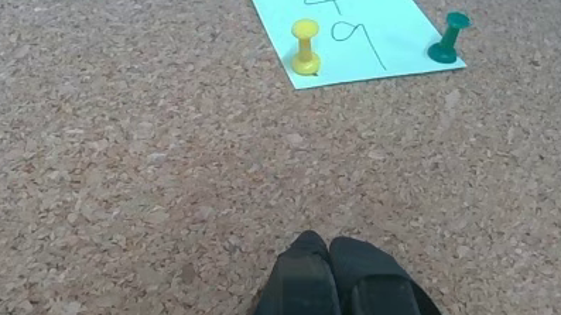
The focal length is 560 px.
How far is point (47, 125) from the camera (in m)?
0.12
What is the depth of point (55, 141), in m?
0.12
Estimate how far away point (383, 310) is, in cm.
7.2
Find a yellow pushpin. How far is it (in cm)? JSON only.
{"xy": [307, 61], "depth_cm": 14.6}
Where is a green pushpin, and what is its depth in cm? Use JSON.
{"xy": [443, 51], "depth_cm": 15.6}
